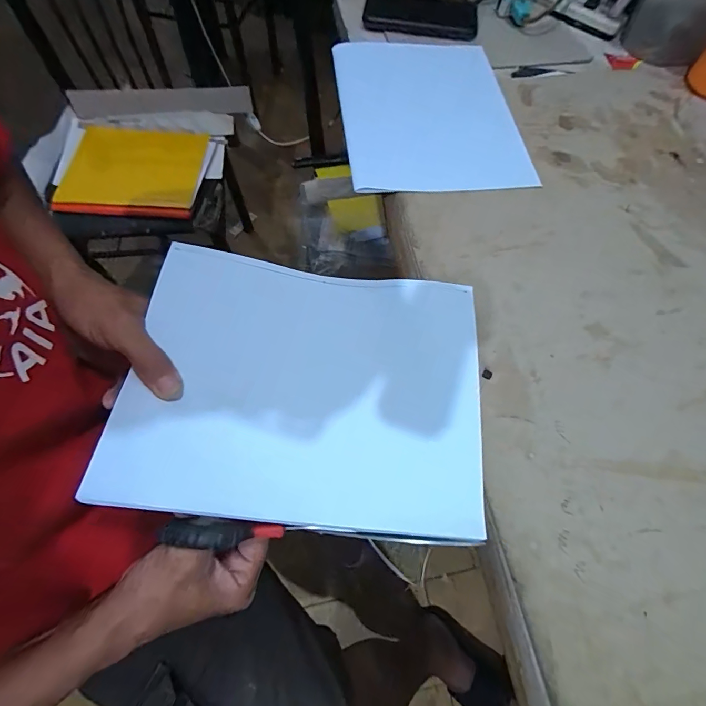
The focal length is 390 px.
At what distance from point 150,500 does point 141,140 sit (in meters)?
0.811

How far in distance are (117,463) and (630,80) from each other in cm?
73.1

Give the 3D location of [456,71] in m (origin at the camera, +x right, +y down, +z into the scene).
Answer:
(0.133, -0.363, 0.503)

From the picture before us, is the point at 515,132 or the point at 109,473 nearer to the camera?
the point at 109,473

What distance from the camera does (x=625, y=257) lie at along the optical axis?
39.9cm

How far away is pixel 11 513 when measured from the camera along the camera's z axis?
0.257 m

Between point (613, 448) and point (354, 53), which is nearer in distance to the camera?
point (613, 448)

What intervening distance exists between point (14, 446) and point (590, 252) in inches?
20.19

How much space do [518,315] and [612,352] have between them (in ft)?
0.291

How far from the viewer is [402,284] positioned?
1.189ft

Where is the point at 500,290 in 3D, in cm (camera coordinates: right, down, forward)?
(14.3, -6.1, 37.9)

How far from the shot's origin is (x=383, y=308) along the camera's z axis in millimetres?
353

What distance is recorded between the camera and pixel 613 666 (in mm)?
258

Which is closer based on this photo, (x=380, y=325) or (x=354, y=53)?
(x=380, y=325)

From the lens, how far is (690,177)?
1.512ft

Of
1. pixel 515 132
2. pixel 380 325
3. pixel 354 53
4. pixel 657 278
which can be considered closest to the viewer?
pixel 380 325

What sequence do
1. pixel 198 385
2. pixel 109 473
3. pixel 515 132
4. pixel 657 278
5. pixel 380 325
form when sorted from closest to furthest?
1. pixel 109 473
2. pixel 198 385
3. pixel 380 325
4. pixel 657 278
5. pixel 515 132

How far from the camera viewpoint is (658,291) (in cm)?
38.4

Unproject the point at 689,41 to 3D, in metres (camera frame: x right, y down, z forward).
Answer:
(0.435, -0.402, 0.504)

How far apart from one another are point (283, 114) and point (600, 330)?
1484 mm

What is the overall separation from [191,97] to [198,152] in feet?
0.642

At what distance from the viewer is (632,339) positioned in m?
0.362

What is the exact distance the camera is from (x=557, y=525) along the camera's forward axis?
296 millimetres
